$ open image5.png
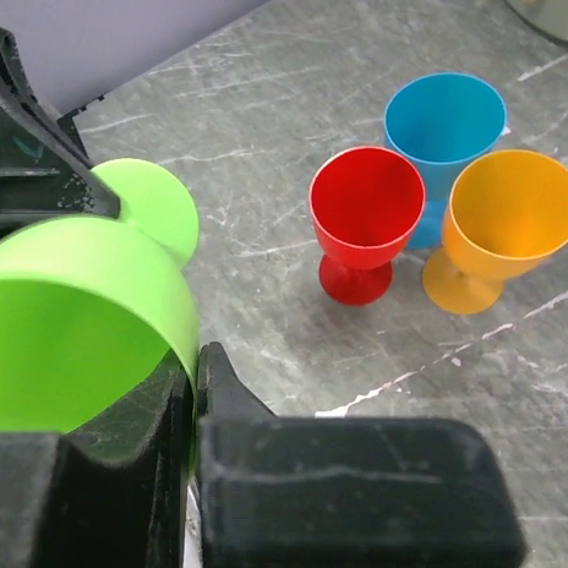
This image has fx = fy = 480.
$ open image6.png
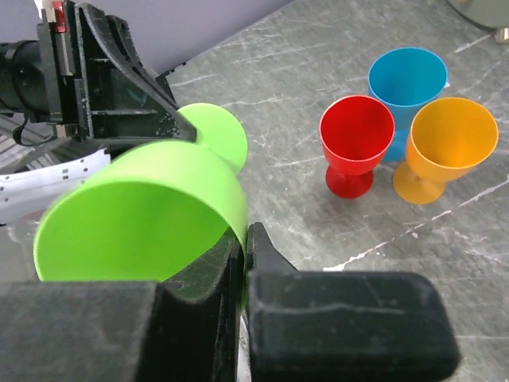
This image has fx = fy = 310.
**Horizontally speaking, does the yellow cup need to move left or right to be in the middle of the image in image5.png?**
Left.

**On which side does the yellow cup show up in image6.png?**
Right.

